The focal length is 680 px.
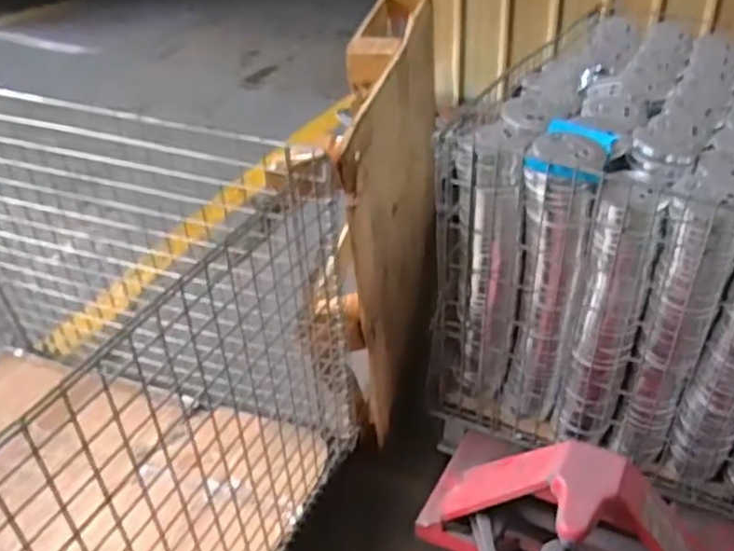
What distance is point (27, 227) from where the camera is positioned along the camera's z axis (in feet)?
5.693

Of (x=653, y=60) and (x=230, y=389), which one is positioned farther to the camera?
(x=653, y=60)

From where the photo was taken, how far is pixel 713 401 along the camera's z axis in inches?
50.95

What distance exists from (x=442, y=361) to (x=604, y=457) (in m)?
0.576

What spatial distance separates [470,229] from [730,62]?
933 millimetres

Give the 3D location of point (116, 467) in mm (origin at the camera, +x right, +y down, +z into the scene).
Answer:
(-298, 240, 929)

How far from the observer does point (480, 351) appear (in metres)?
1.575

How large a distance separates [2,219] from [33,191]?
5.91 inches

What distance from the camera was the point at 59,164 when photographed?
5.157 feet

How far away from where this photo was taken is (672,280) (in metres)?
1.179

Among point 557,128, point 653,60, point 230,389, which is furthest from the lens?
point 653,60

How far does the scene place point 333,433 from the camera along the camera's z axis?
1579 millimetres

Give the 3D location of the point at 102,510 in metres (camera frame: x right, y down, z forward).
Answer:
(-0.311, 0.290, 0.919)

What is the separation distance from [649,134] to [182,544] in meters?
1.090

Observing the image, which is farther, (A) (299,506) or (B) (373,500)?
(B) (373,500)

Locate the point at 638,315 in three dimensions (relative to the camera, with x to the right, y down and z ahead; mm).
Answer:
(554, 81, 1306)

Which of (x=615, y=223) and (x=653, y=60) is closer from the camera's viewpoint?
(x=615, y=223)

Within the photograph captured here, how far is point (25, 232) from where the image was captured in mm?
1751

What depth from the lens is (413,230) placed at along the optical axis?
6.309ft

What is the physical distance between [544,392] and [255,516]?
25.98 inches

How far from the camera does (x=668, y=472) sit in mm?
1469

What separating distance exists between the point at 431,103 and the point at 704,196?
1.402 meters

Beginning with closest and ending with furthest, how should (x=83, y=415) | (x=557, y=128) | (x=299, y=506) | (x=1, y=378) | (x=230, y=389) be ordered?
(x=83, y=415), (x=230, y=389), (x=557, y=128), (x=299, y=506), (x=1, y=378)
